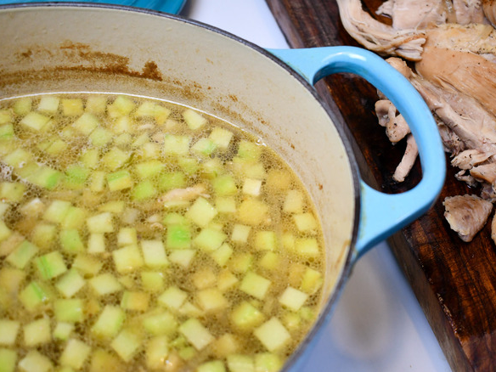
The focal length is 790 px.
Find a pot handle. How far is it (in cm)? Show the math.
Pixel: (414, 113)
Edge pixels: (346, 47), (415, 218)
Span in the image = sqrt((415 - 346)**2 + (218 - 47)**2) = 184 px
True span ~ 9.9 cm
Distance from the camera = focal length * true span / span in the image = 790 * 9.9 / 184 = 42.5 cm
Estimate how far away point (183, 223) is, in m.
0.476
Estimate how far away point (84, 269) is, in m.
0.452
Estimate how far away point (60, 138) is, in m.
0.508
